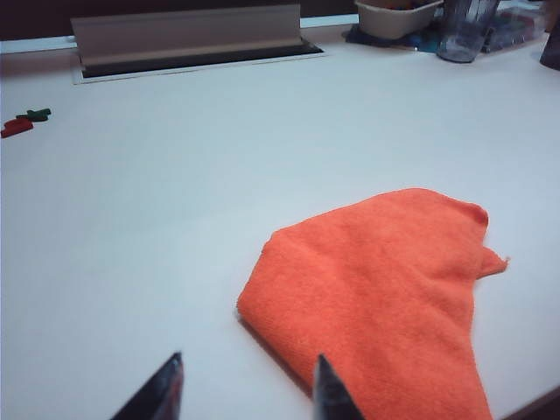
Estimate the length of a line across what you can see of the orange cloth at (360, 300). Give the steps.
Physical size ≈ 14.5 cm
Endpoints: (244, 288), (472, 312)
Size in the image = √((472 - 244)² + (312 - 288)²) = 229 px
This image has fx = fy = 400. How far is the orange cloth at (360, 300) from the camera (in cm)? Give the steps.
Distance = focal length · physical size / size in the image = 400 · 14.5 / 229 = 25.3 cm
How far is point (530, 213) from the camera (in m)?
0.351
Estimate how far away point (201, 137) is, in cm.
42.9
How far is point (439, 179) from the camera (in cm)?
38.6
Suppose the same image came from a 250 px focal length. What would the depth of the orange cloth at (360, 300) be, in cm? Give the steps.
Distance = focal length · physical size / size in the image = 250 · 14.5 / 229 = 15.8 cm
